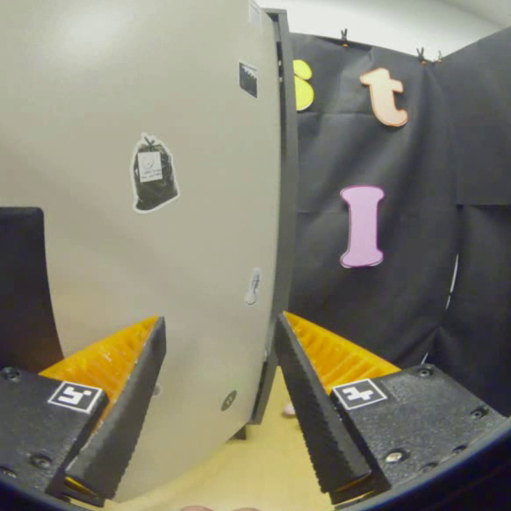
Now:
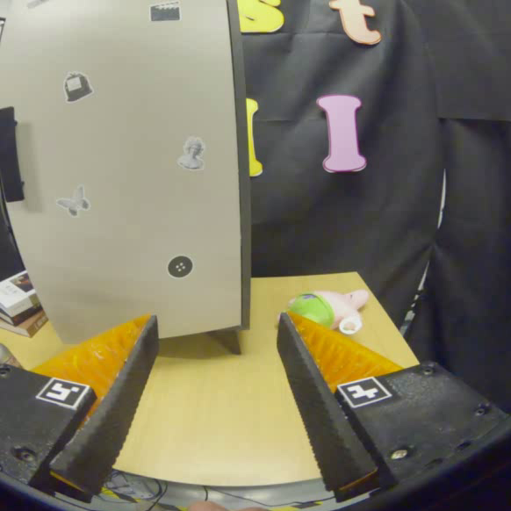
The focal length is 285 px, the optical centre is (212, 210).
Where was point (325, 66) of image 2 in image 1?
[351, 152]
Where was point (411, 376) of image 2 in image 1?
on the gripper
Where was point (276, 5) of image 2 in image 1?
[307, 79]
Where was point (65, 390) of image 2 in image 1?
on the gripper
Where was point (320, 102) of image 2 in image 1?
[343, 194]
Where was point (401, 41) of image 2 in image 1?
[427, 121]
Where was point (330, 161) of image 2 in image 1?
[348, 257]
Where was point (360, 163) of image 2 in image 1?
[377, 258]
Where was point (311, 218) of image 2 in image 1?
[322, 312]
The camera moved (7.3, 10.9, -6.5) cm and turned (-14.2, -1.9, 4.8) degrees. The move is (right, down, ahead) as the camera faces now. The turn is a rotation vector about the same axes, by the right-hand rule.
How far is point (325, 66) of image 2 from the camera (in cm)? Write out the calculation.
Match in image 1: (351, 152)
Lens distortion: too large to triangulate
Depth by eye ≈ 84.6 cm
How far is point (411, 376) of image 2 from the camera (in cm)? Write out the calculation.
Match in image 1: it moves with the camera, so can't triangulate
Depth by eye ≈ 6.7 cm
